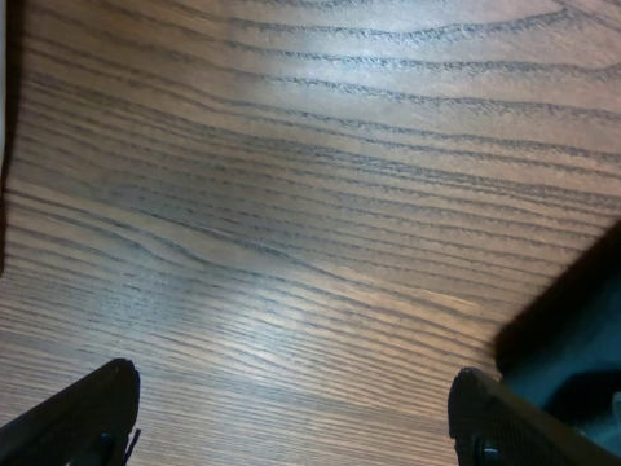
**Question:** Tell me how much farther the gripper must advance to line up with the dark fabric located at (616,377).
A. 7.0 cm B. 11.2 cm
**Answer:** A. 7.0 cm

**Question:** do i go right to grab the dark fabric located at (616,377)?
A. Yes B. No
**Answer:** A. Yes

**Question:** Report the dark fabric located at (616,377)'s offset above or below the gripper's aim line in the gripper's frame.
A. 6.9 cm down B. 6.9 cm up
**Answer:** A. 6.9 cm down

